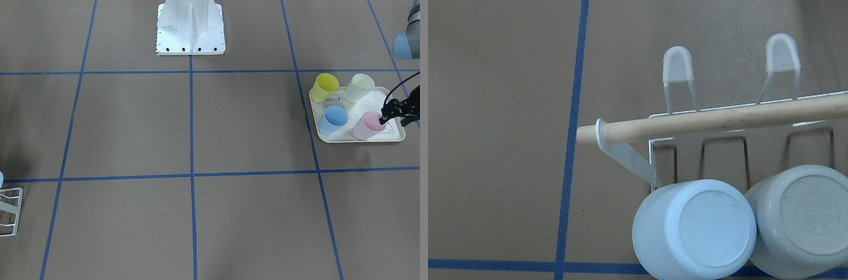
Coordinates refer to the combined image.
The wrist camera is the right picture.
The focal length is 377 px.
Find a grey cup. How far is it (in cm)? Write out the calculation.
Pixel: (809, 221)
Edges: (804, 165), (812, 275)
Size in pixels = √((812 − 804)² + (275 − 165)²) = 110 px
Real size ≈ 6.2 cm
Depth = focal length × real size / size in pixels = 377 × 6.2 / 110 = 21.2 cm
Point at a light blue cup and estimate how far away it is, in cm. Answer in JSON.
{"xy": [693, 232], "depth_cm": 21.6}
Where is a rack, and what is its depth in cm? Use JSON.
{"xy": [750, 120], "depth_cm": 21.3}
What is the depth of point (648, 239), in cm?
24.2
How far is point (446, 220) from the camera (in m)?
0.422
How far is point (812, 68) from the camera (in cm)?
39.5
